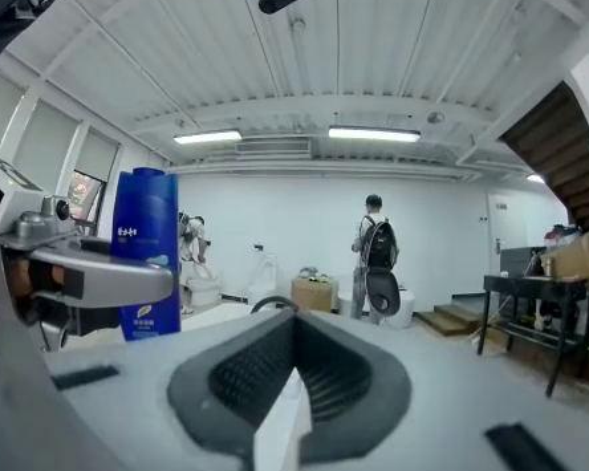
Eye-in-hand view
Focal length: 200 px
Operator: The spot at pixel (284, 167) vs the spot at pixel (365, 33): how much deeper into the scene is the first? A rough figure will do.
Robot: The spot at pixel (284, 167) is 7 ft farther back.
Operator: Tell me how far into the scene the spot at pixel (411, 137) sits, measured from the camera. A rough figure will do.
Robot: About 7 ft from the camera.
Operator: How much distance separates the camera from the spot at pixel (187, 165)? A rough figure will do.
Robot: Roughly 11 ft.
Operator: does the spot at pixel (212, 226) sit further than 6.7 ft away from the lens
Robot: Yes
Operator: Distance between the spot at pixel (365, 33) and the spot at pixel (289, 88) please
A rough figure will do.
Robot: My estimate is 3 ft.
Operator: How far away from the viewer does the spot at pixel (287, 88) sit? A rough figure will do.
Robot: It's 6 ft away.
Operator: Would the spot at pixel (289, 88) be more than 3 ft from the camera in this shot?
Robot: Yes
